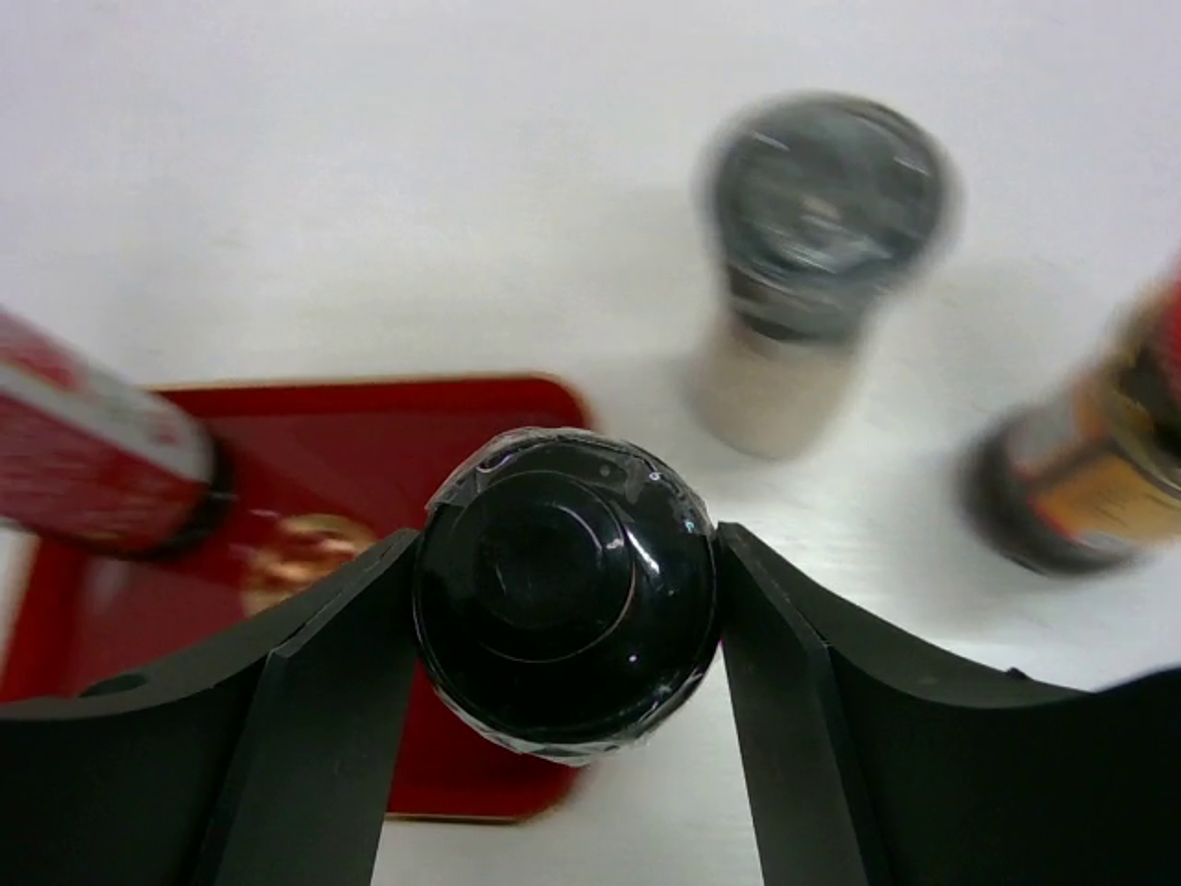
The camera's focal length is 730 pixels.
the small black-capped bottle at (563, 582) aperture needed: 5.2 cm
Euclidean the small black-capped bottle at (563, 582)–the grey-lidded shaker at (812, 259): 10.7 cm
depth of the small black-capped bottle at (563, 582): 11.5 cm
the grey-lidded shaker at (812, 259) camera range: 17.6 cm
